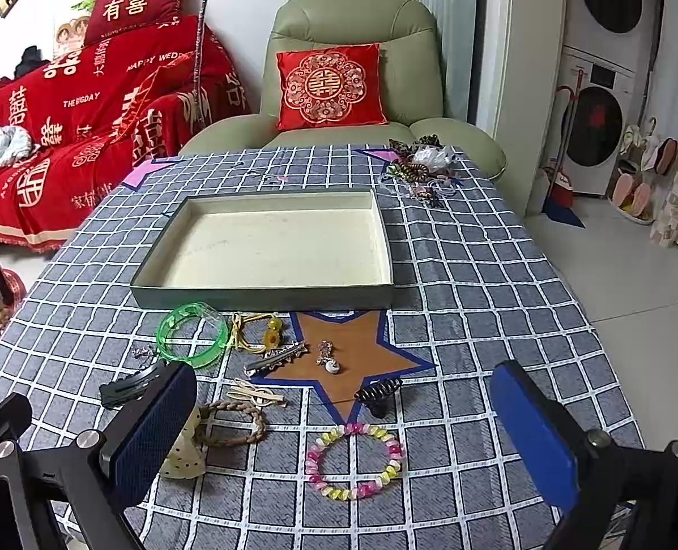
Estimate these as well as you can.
Which one is deeper in the image, the black hair clip seen at (x=124, y=388) or the green armchair seen at (x=413, y=77)? Answer in a sentence. -> It would be the green armchair.
The silver clip seen at (x=274, y=357) and the cream dotted scrunchie seen at (x=183, y=451): which of them is farther from the lens? Answer in a sentence. -> It's the silver clip.
What's the camera depth reading for the empty cream-lined tray seen at (x=260, y=295)? Tell me briefly. -> Maybe 34.3 cm.
So how far away from us is point (x=259, y=41) in this picture? Tell me briefly. -> Estimated at 157.0 cm.
Is point (x=78, y=177) nearer to the camera than point (x=264, y=351), or the other way round? Answer in a sentence. -> Point (x=264, y=351) is nearer the lens.
